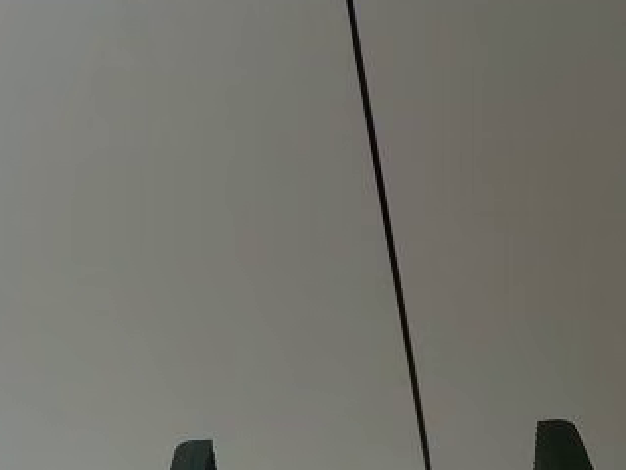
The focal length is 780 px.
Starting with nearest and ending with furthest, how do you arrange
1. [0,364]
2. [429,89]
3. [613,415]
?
[429,89] → [613,415] → [0,364]

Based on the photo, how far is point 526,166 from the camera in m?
0.474

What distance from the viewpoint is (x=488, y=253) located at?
49.5 centimetres

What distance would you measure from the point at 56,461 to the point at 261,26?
359mm

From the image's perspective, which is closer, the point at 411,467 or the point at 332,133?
the point at 332,133

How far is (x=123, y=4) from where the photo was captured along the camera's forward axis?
1.582 ft

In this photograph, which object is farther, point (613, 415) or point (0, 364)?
point (0, 364)

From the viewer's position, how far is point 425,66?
465 millimetres

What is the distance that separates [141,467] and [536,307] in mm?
312

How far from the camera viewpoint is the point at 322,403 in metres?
0.546

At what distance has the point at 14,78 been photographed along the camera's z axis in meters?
0.507

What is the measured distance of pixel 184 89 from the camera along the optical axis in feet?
1.617

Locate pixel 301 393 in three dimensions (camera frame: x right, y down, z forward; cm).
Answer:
(-0.7, 11.1, 54.6)

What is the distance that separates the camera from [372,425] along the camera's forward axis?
0.545m

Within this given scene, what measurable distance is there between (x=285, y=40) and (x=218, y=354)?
22.0cm

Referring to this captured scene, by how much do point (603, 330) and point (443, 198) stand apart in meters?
0.138

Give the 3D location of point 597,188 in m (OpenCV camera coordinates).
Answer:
(0.176, -0.029, 0.471)

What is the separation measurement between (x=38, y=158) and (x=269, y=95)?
0.162 metres

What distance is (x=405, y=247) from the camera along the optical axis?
502 mm

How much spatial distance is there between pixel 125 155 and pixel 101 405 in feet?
0.621

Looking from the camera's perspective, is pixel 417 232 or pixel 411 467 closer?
pixel 417 232

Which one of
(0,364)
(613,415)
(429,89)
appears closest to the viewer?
(429,89)

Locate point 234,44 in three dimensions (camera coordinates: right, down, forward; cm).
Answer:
(-4.8, -11.7, 47.9)
